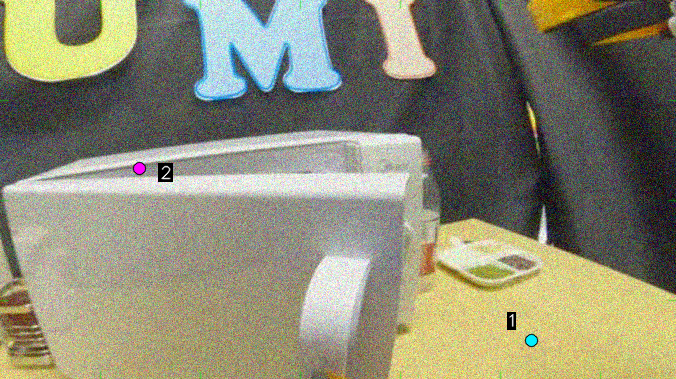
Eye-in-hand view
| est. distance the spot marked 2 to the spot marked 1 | 527 millimetres |
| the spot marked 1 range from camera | 444 millimetres |
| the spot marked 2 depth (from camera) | 327 millimetres |
